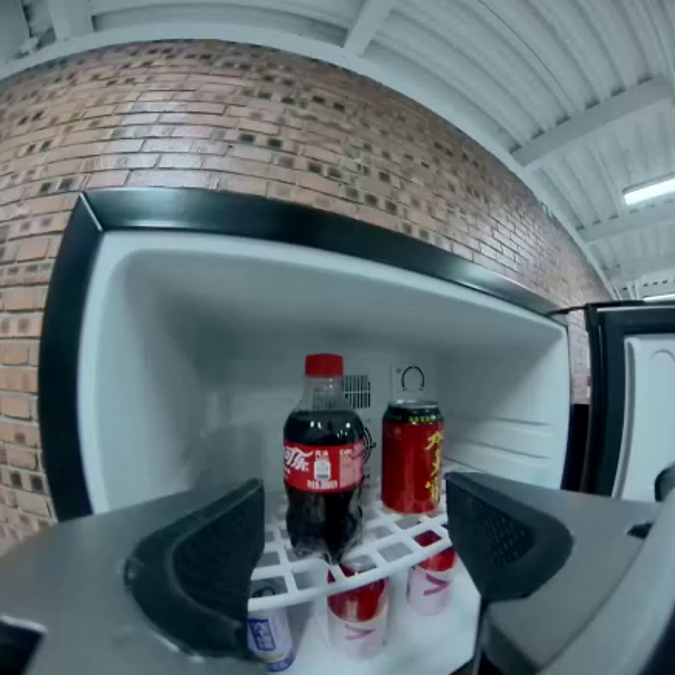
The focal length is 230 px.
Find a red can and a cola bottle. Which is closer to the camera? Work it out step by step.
Red can: at (412, 424), depth ≈ 21.3 cm
Cola bottle: at (322, 431), depth ≈ 15.1 cm
Comparison: 15.1 < 21.3
Closer to the camera: cola bottle
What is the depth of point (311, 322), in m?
0.190
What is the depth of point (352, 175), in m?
0.576
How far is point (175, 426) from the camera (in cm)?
13.8
